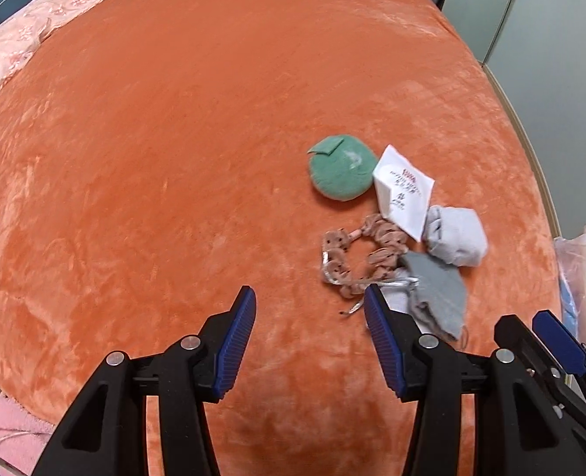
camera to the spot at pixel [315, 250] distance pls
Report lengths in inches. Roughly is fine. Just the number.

9

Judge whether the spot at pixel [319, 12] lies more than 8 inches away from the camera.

yes

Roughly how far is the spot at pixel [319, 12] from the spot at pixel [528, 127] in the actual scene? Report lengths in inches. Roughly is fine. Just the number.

55

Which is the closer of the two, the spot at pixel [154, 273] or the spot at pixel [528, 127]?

spot at pixel [154, 273]

